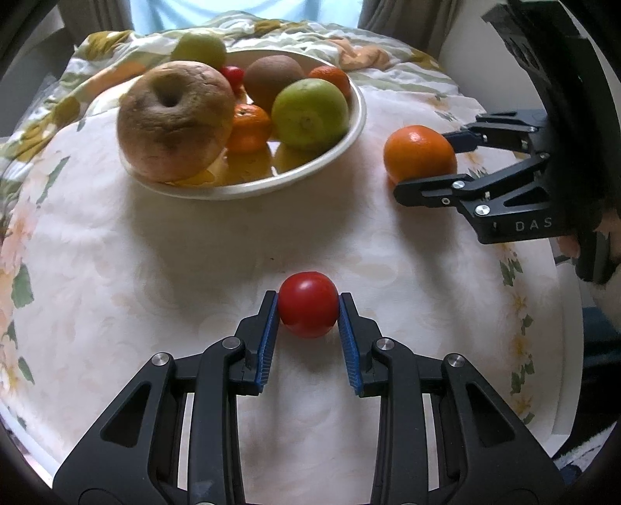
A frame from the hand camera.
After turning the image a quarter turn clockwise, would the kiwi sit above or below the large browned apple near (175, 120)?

below

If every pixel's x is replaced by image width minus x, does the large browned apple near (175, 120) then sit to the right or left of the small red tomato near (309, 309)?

right

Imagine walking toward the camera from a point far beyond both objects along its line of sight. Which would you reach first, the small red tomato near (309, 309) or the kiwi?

the kiwi

